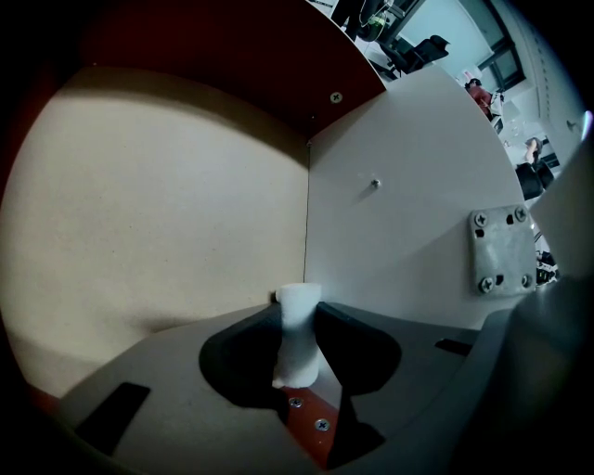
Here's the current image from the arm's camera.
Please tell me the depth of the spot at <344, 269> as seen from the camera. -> Approx. 10.8 cm
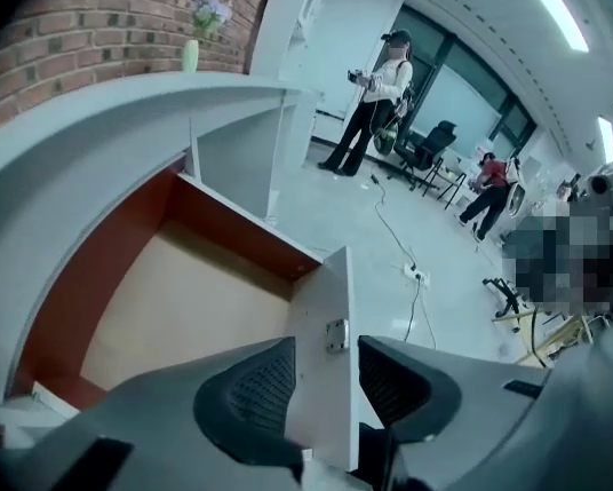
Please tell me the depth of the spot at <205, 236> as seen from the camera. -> Approx. 32.4 cm
